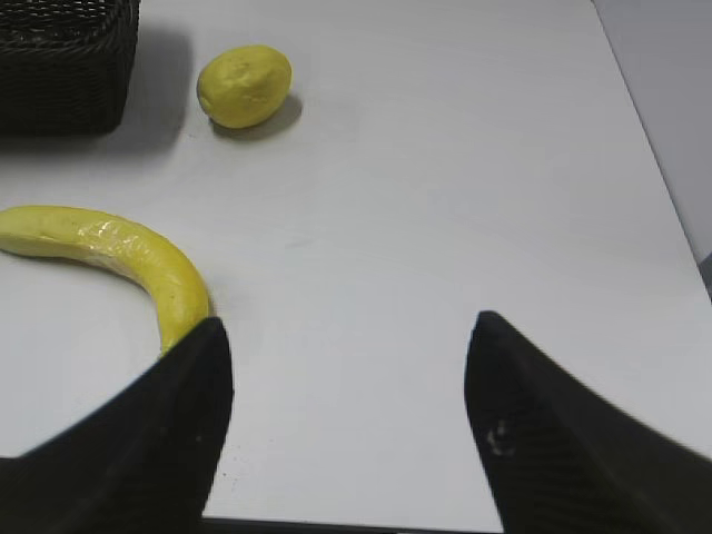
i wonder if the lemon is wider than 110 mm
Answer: no
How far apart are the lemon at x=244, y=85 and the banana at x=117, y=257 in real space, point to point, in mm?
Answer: around 167 mm
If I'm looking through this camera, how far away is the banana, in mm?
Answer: around 341 mm
